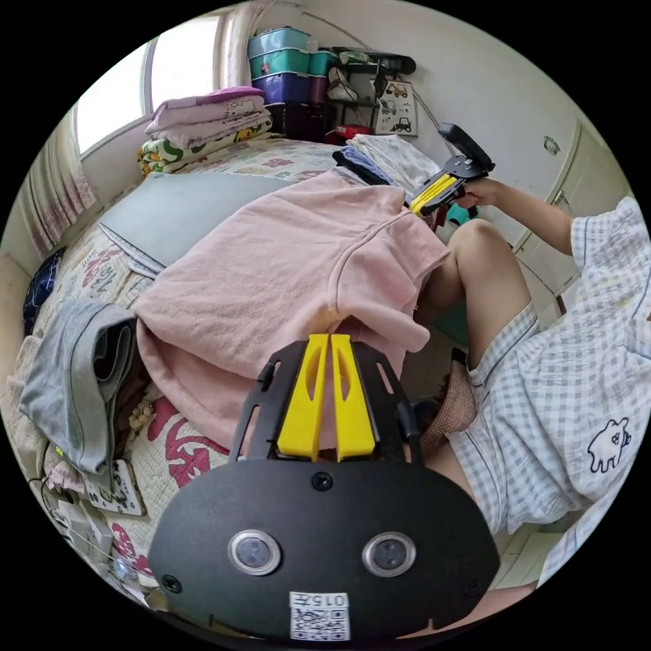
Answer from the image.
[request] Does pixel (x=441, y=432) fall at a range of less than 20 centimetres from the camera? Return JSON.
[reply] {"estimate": false}
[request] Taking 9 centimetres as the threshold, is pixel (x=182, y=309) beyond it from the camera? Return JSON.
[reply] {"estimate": true}
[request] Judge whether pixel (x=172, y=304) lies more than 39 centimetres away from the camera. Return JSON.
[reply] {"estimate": false}
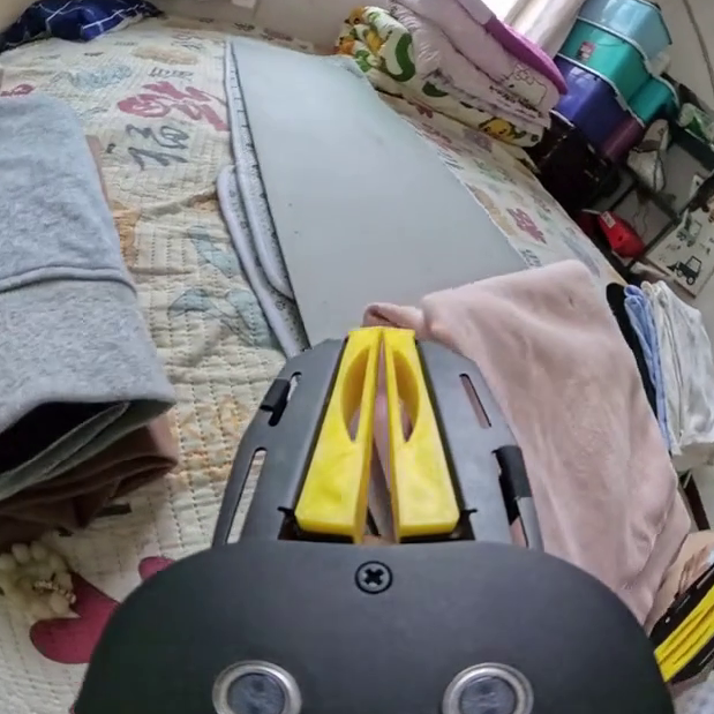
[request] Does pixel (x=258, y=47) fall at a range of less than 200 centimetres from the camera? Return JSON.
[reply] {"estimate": true}
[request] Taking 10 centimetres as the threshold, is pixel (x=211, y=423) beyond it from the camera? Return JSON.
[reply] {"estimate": true}
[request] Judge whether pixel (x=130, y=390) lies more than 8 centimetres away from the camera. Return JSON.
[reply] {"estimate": true}
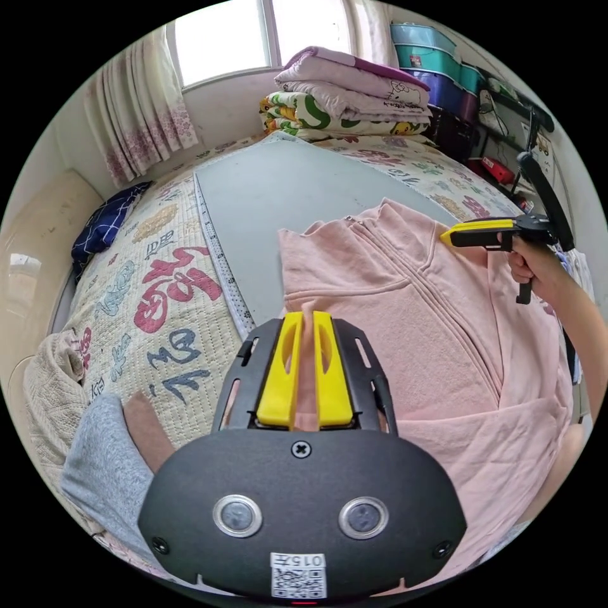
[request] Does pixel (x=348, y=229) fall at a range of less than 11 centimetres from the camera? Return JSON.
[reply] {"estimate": false}
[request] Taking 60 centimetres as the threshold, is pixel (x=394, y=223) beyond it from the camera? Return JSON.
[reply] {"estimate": false}
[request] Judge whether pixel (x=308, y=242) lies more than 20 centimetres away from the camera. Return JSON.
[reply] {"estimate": true}
